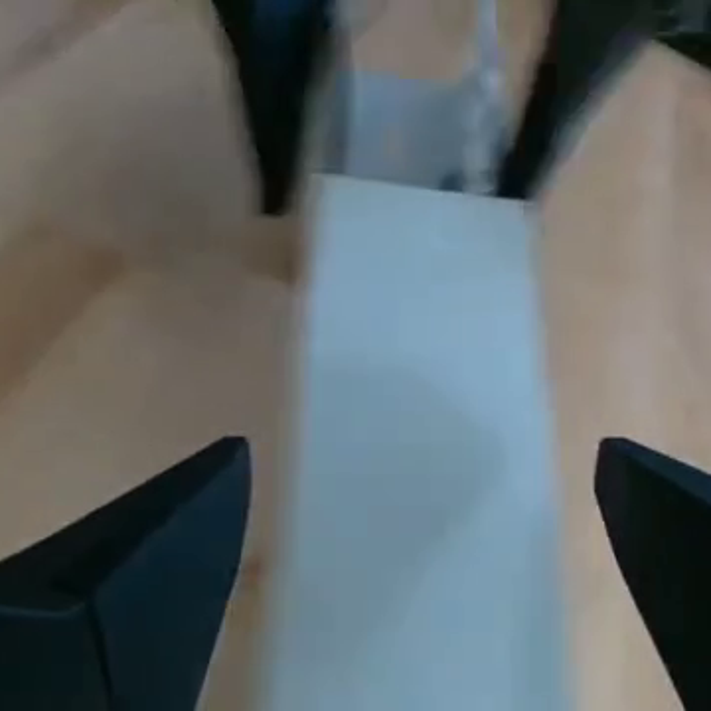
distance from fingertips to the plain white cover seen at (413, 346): 3.5 centimetres
